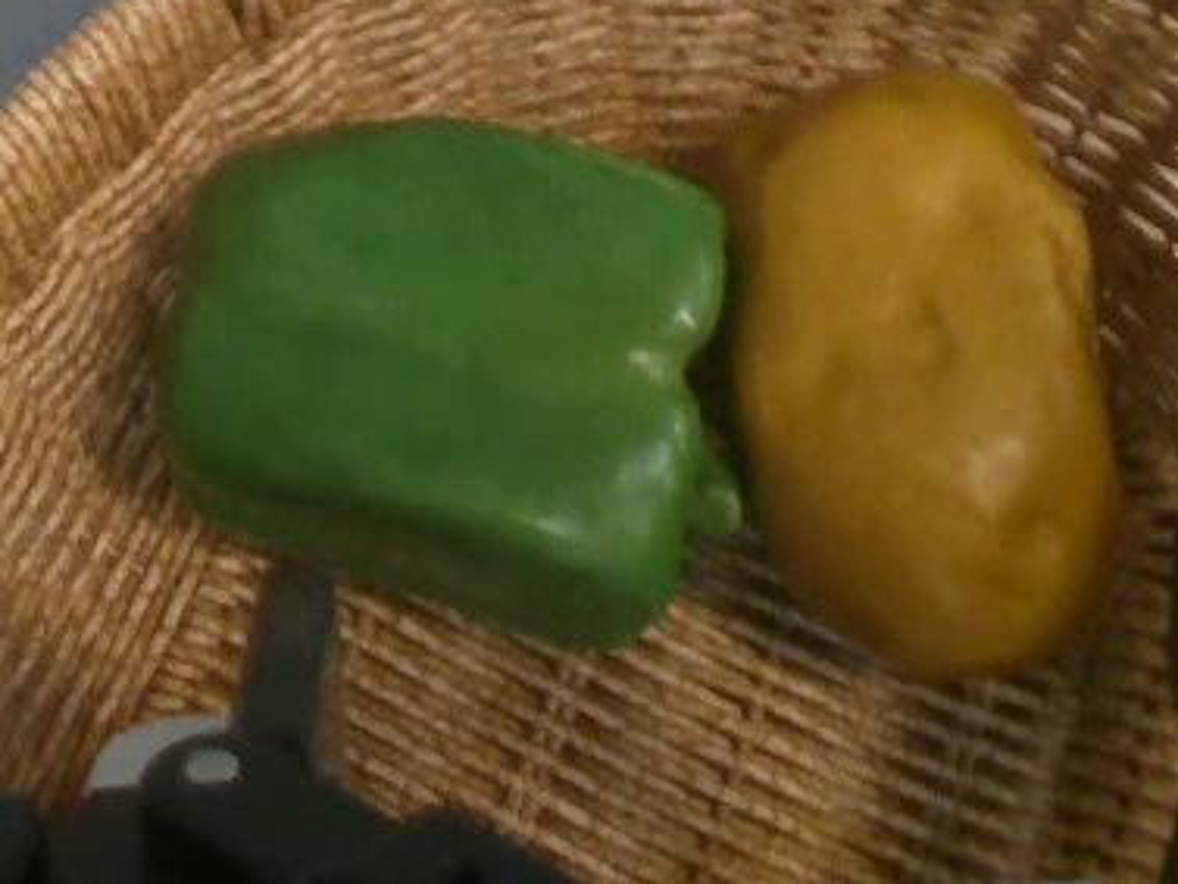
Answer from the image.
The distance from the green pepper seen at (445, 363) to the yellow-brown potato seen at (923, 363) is 68mm.
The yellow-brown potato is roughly 52mm across.
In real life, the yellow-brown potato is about 91mm long.
